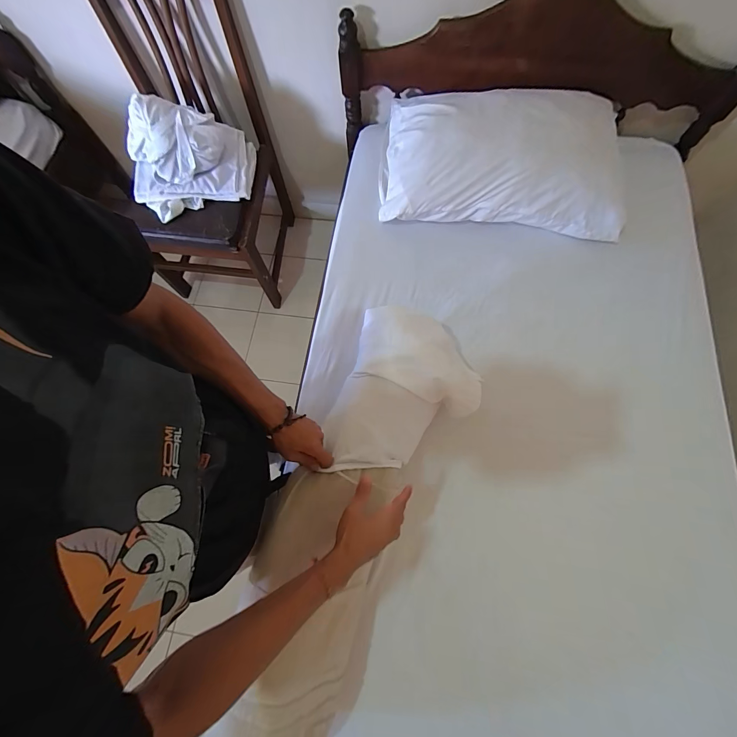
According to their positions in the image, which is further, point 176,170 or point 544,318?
point 176,170

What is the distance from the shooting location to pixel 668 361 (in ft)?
2.607

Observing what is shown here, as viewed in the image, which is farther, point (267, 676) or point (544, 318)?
point (544, 318)

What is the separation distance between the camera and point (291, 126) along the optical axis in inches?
51.95

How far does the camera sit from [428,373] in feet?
2.194

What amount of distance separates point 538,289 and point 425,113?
58.3 centimetres

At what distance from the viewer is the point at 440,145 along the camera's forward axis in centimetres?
91.0

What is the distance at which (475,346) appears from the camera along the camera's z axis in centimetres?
90.3

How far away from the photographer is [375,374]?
2.186 feet

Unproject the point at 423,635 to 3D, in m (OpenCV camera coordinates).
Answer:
(0.110, 0.536, 0.692)

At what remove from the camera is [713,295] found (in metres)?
1.175

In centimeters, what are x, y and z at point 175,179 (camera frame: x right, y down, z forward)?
(-63.9, -62.5, 113.8)

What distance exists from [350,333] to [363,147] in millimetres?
681

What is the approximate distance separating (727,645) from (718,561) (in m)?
0.132

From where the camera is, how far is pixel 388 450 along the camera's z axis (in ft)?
2.067

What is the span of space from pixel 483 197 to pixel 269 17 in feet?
3.501

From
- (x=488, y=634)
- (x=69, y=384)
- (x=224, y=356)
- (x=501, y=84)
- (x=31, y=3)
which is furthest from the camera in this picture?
(x=31, y=3)

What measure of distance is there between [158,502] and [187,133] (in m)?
1.196

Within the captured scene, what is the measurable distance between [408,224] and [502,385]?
1.758 feet

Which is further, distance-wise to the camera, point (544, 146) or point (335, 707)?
point (544, 146)

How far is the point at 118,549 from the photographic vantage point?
226 millimetres

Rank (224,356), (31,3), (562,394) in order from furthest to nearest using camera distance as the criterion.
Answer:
(31,3) > (562,394) > (224,356)

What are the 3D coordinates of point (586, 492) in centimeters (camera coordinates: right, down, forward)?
(48.7, 27.8, 76.9)
